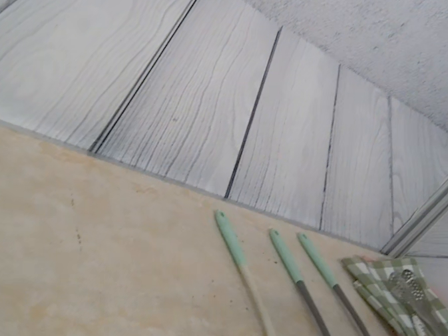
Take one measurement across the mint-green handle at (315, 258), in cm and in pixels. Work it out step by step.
Actual size ≈ 9.8 cm
Edges: (299, 232), (334, 286)
Size in pixels = √((334 - 299)² + (286 - 232)²) = 64 px
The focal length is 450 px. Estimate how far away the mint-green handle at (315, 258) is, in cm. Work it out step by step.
Depth = focal length · actual size / size in pixels = 450 · 9.8 / 64 = 68.9 cm
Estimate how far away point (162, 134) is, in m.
0.626
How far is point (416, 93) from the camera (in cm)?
74.9
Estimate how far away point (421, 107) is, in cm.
76.8
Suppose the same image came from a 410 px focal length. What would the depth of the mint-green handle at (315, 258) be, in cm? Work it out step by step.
Depth = focal length · actual size / size in pixels = 410 · 9.8 / 64 = 62.8 cm
